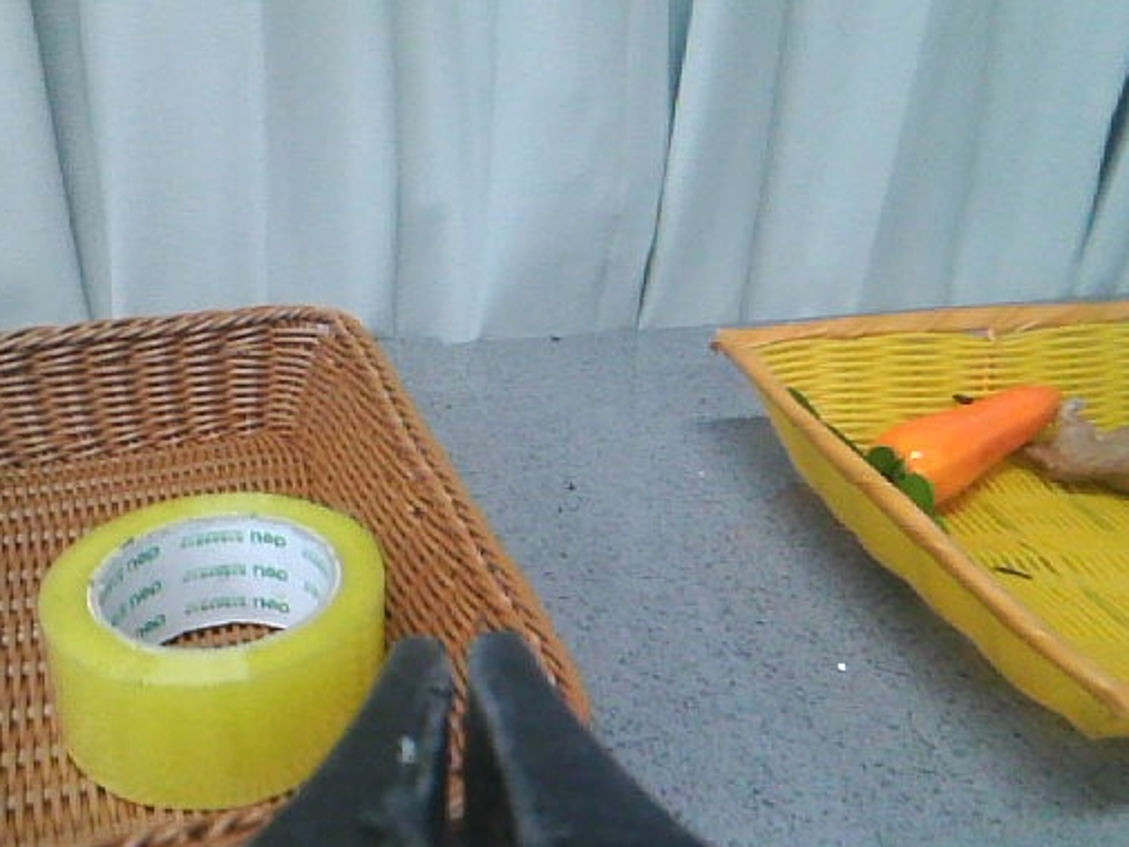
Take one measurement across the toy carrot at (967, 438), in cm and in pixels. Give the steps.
Physical size ≈ 3.7 cm
Edges: (957, 406), (980, 476)
Apparent size = √((980 − 957)² + (476 − 406)²) = 74 px
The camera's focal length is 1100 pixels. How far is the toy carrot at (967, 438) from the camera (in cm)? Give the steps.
Depth = focal length × physical size / apparent size = 1100 × 3.7 / 74 = 55.0 cm
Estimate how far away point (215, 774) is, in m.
0.33
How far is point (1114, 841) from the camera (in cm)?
36.0
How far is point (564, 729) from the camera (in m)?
0.09
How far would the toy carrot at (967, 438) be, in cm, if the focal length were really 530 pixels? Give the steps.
Depth = focal length × physical size / apparent size = 530 × 3.7 / 74 = 26.5 cm
